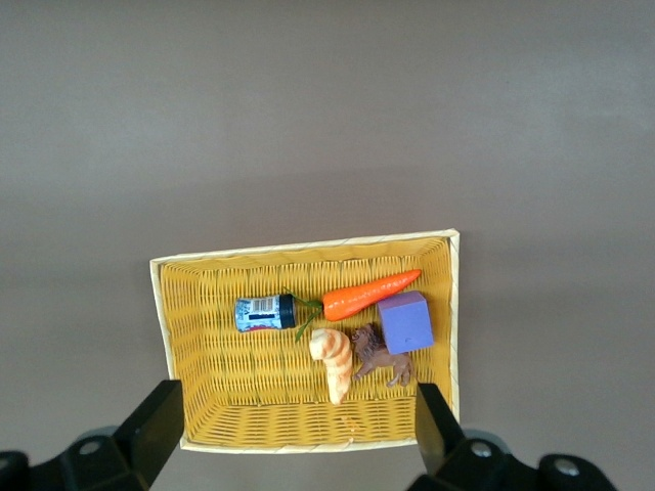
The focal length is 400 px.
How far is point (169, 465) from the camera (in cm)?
61.5
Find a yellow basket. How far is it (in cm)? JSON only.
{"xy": [256, 389], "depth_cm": 58.9}
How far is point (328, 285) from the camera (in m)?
0.558
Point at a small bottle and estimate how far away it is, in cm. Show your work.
Location: (267, 312)
Edge pixels: (236, 315), (294, 310)
Apparent size = √((294 - 236)² + (315 - 310)²) = 58 px
Physical size ≈ 7.7 cm
Depth = focal length · physical size / apparent size = 400 · 7.7 / 58 = 53.1 cm
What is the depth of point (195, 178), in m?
0.539
